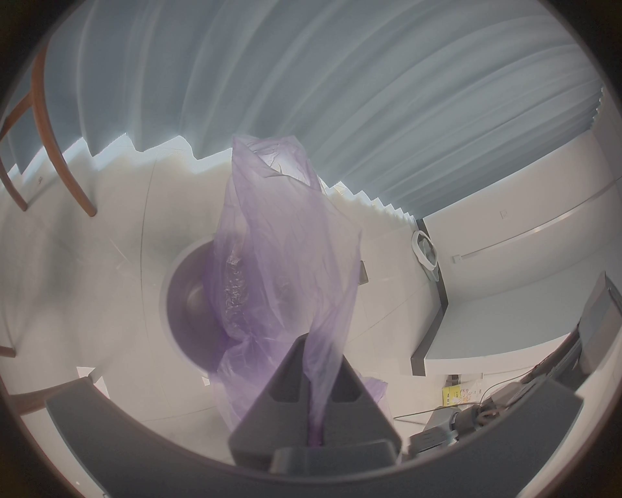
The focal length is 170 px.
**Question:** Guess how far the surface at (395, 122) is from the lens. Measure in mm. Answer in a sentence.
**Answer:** The camera is separated from the surface at (395, 122) by 482 millimetres.

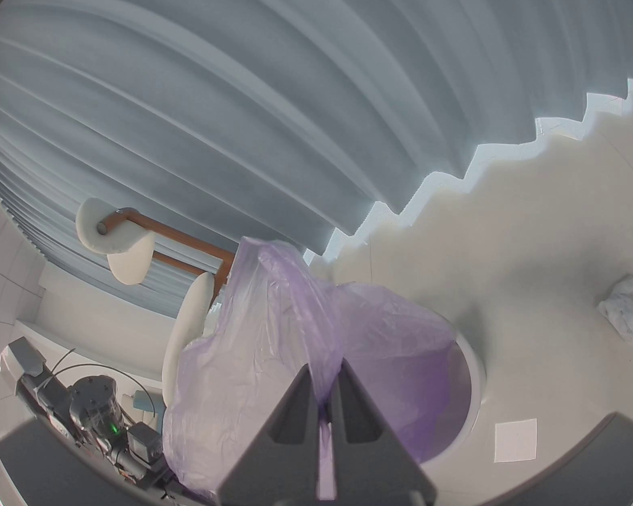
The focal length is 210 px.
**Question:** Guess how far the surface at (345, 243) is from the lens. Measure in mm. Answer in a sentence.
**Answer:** The camera is separated from the surface at (345, 243) by 813 millimetres.

